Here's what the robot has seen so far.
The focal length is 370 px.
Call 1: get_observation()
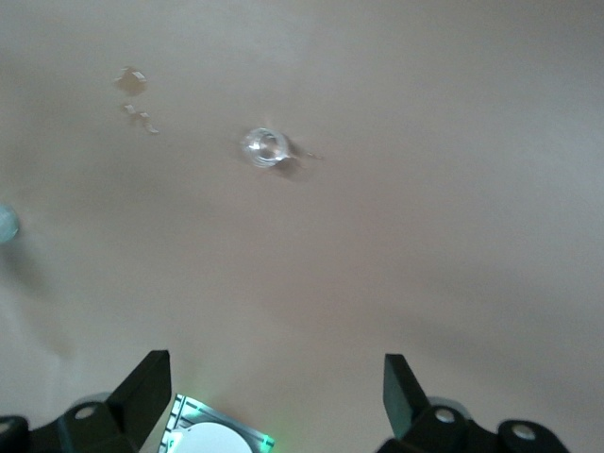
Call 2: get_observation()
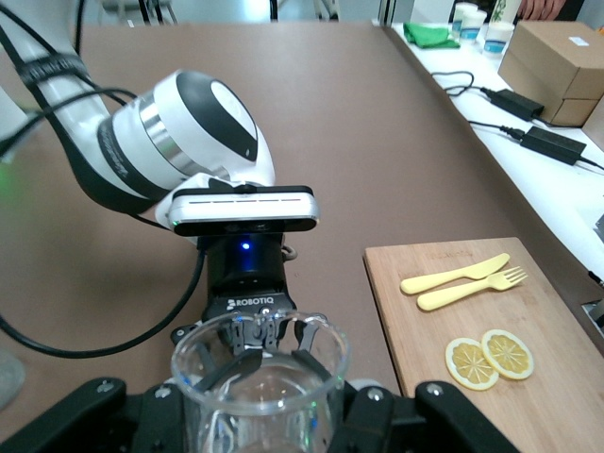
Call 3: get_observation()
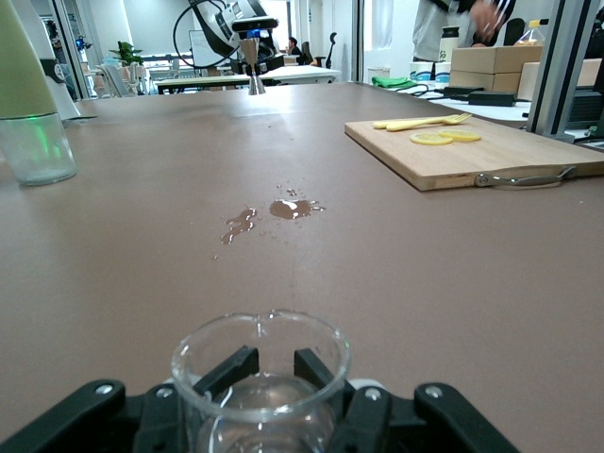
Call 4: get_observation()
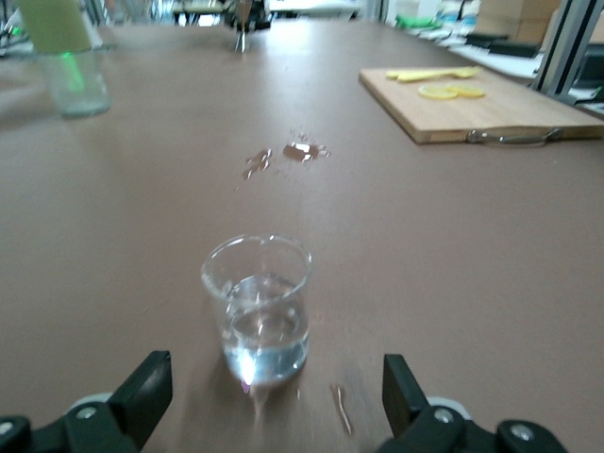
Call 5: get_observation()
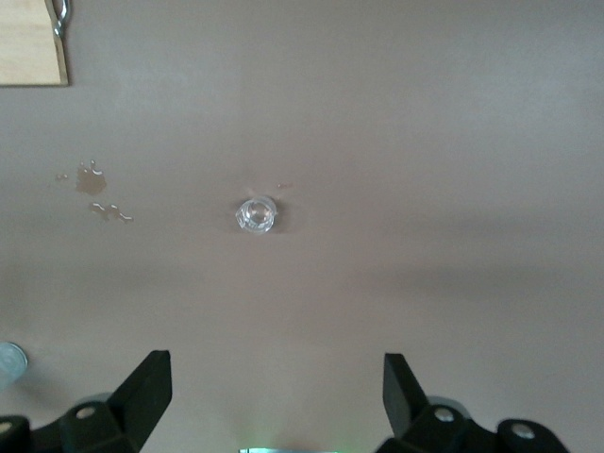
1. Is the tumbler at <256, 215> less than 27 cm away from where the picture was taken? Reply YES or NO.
NO.
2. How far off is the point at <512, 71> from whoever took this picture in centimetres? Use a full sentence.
The point at <512, 71> has a depth from the camera of 49.3 cm.
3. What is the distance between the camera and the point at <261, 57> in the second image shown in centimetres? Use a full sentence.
The distance from the camera to the point at <261, 57> in the second image shown is 102.6 cm.
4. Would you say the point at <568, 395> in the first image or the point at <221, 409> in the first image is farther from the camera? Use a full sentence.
Looking at the point at <568, 395> in the first image and the point at <221, 409> in the first image, the one further back is the point at <221, 409> in the first image.
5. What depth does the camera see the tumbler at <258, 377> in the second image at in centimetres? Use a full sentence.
The range from the camera to the tumbler at <258, 377> in the second image is 14.3 cm.
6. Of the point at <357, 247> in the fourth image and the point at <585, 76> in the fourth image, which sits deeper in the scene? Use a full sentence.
Comparing the point at <585, 76> in the fourth image and the point at <357, 247> in the fourth image, the more distant object is the point at <585, 76> in the fourth image.
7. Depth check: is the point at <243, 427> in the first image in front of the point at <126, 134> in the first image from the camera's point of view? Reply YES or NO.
NO.
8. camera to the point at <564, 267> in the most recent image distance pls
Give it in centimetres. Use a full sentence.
The point at <564, 267> in the most recent image lies at roughly 55.9 cm from the camera.
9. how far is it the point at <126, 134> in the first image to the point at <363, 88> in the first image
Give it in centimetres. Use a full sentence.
As the crow flies, the point at <126, 134> in the first image to the point at <363, 88> in the first image is 36.1 cm.
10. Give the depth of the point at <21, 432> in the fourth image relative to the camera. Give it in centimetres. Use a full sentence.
The point at <21, 432> in the fourth image has a depth from the camera of 9.7 cm.
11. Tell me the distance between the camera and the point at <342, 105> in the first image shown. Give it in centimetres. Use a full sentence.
The camera sees the point at <342, 105> in the first image shown at a depth of 48.4 cm.
